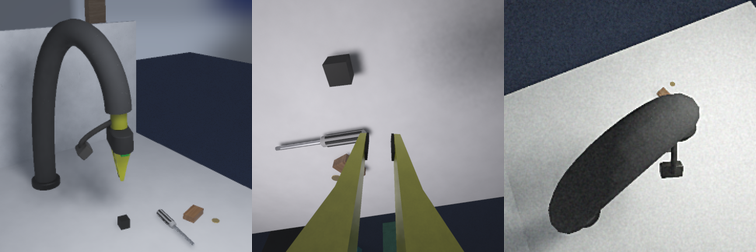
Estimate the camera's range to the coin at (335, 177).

0.359 m

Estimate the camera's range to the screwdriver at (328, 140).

0.265 m

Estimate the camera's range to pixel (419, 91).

0.227 m

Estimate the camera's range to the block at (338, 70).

0.181 m

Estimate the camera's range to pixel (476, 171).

0.346 m

